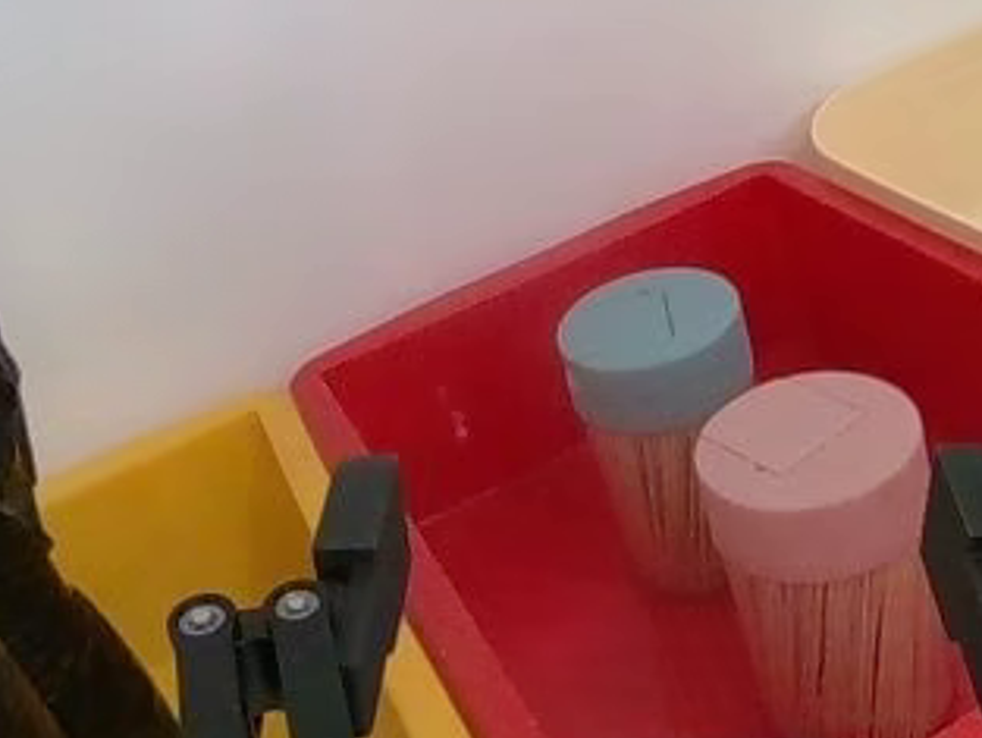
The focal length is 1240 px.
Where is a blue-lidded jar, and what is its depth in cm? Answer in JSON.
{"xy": [657, 375], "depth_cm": 30.6}
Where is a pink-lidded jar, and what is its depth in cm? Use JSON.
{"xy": [814, 548], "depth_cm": 25.0}
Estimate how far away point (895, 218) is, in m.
0.365
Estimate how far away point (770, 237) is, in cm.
41.5
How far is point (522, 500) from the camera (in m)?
0.401
